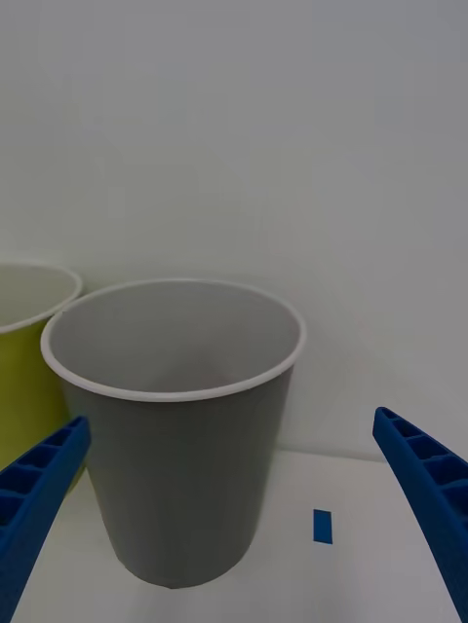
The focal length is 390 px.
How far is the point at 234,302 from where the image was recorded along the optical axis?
1.305 ft

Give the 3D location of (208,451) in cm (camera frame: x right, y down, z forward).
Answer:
(-1.5, 9.3, 26.1)

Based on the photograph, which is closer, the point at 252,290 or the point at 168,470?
the point at 168,470

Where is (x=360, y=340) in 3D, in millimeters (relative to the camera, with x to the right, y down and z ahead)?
(146, 29, 428)

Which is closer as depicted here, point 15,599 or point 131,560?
point 15,599

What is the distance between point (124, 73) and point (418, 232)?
31.4 centimetres

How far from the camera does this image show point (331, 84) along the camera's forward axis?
326 mm

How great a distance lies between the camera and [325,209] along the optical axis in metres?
0.372

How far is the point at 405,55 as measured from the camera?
30.9 centimetres

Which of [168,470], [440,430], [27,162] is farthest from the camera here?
[440,430]

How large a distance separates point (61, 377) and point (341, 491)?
35.2 cm

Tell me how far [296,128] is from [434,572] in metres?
0.437

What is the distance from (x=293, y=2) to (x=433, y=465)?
0.357 metres

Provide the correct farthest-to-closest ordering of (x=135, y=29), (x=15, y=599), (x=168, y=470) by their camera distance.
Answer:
(x=135, y=29) > (x=168, y=470) > (x=15, y=599)

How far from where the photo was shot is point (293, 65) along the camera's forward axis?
325mm

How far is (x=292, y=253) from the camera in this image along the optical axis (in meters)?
0.397

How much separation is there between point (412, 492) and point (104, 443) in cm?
21.3

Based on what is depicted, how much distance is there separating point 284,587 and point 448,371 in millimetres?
283

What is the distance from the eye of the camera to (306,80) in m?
0.328

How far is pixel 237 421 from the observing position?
25.4 cm

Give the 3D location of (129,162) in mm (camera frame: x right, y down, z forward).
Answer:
(-101, -153, 381)

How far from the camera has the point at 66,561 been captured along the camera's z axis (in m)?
0.359
